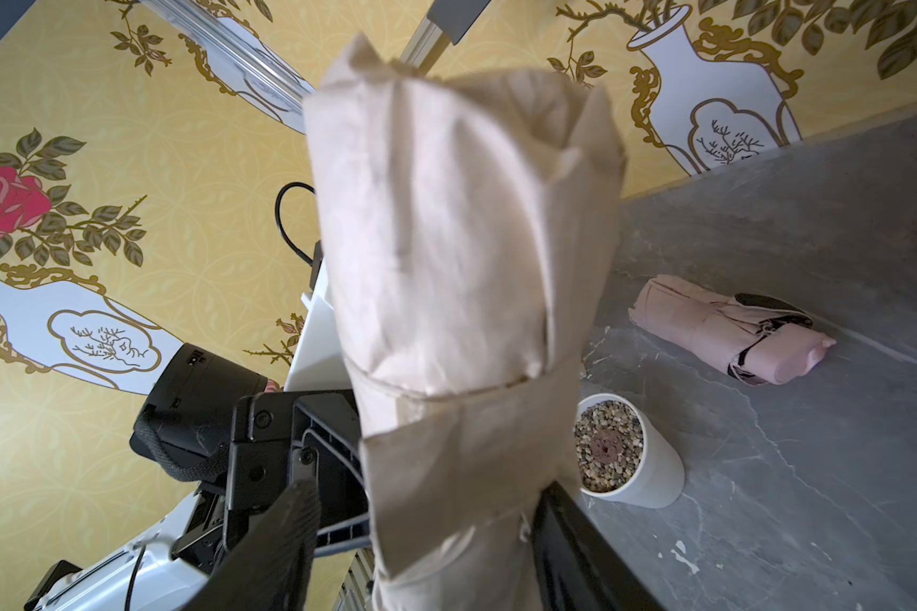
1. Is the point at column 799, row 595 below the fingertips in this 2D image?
Yes.
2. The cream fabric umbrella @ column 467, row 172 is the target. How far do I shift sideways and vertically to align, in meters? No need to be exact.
That's 0.01m to the right and 0.08m up.
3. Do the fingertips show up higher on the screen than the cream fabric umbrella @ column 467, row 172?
No.
